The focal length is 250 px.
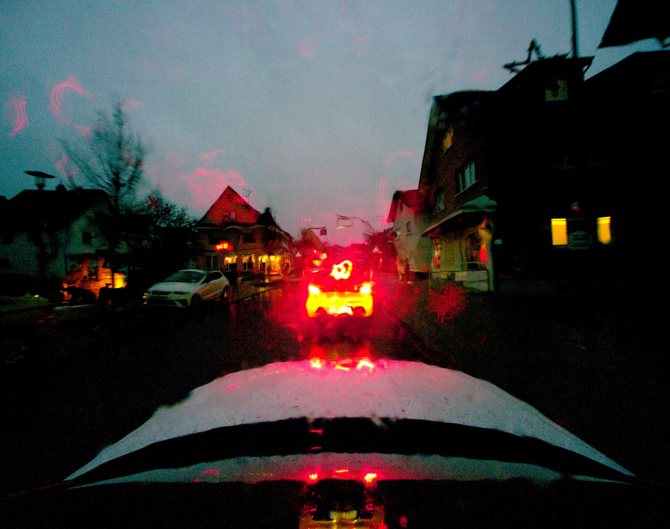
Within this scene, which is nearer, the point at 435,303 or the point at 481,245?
the point at 435,303

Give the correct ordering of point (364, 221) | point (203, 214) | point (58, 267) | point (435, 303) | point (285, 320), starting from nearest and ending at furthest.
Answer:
point (285, 320) < point (435, 303) < point (364, 221) < point (58, 267) < point (203, 214)

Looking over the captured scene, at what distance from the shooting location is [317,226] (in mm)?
30750

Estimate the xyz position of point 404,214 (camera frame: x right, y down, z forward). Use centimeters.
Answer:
(732, -514, 2650)

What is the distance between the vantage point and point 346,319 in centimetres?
596

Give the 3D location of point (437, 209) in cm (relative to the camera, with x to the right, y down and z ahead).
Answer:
(687, -359, 1669)

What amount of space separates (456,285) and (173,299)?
12.5 m

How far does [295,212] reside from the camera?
30.4 metres

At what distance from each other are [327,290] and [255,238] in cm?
3303

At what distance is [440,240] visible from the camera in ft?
50.7

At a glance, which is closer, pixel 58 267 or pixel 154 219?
pixel 154 219

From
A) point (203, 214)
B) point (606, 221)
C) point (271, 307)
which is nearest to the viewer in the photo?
point (271, 307)

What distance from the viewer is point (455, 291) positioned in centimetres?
1077

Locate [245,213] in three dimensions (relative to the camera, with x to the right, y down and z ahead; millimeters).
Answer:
(-12920, -7300, 36921)

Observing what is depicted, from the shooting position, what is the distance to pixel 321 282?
20.4 ft

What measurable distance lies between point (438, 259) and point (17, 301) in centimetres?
1805

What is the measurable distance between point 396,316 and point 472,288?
20.6ft

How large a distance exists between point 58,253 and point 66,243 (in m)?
1.21

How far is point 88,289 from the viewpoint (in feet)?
41.7

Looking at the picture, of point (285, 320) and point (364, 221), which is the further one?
point (364, 221)

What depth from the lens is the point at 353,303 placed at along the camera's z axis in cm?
604

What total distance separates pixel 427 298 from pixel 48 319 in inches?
397

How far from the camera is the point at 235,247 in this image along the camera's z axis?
36771 mm
